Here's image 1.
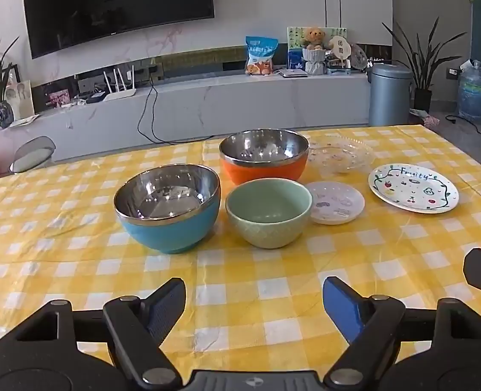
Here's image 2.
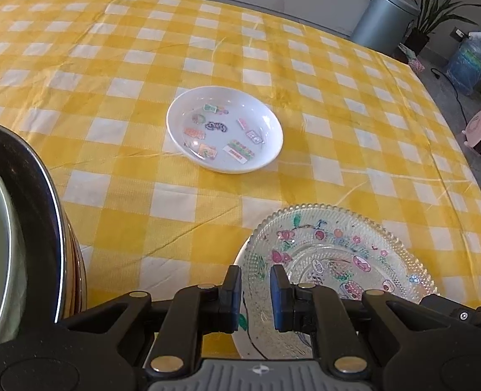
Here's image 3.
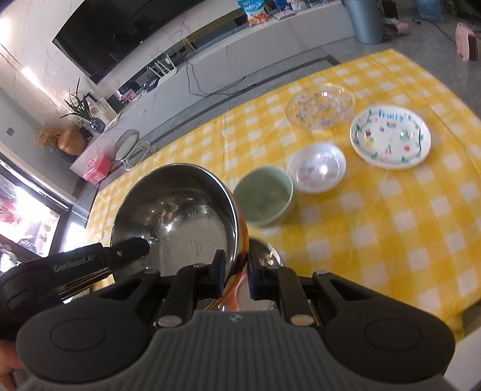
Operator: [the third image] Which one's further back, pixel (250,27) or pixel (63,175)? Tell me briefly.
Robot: That would be pixel (63,175).
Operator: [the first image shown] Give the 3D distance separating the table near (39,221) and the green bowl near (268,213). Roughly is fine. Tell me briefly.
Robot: Close to 374 millimetres.
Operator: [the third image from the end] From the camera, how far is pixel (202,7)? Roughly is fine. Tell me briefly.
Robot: It's about 1598 millimetres away.
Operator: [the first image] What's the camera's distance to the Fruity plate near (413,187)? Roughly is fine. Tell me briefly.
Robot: Its depth is about 432 millimetres.
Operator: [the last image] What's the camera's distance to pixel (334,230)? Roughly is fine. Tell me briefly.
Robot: 285 millimetres or so.
